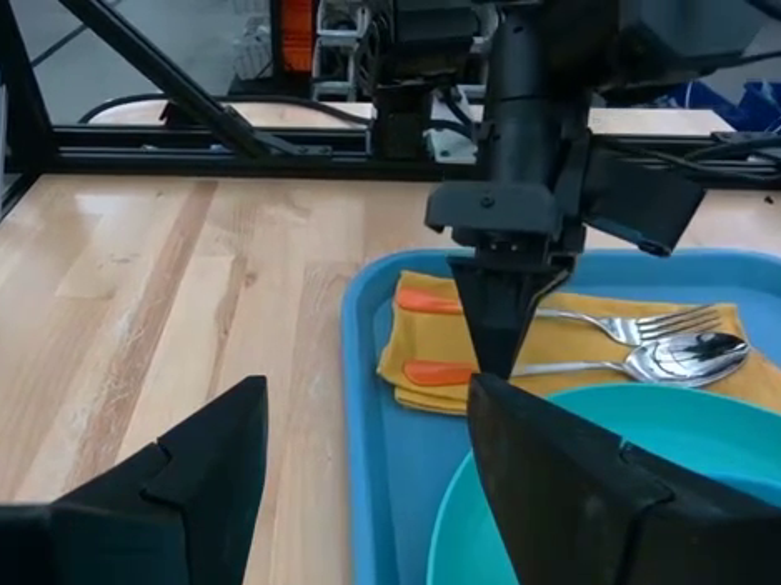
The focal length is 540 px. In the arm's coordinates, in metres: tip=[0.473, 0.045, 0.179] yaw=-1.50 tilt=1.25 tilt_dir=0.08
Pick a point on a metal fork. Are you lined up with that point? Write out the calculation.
Metal fork: pixel (653, 325)
Spot straight below the gripper: below the image
Gap right in the image ≈ 0.219 m
Gap up in the image ≈ 0.204 m
Image right, in the arm's axes = (cos(yaw), sin(yaw)) = (cos(-1.50), sin(-1.50)) = (0.071, -0.997)
Image up, in the arm's axes = (-sin(yaw), cos(yaw)) = (0.997, 0.071)
Move = gap right × image right + gap up × image up = 0.219 × (0.071, -0.997) + 0.204 × (0.997, 0.071) = (0.219, -0.204) m
Target = tip + move = (0.473, 0.045) + (0.219, -0.204) = (0.692, -0.159) m
Length of the move = √(0.219² + (-0.204)²) = 0.299 m
Lined up (within 0.02 m)? 0.299 ≥ 0.02, so no
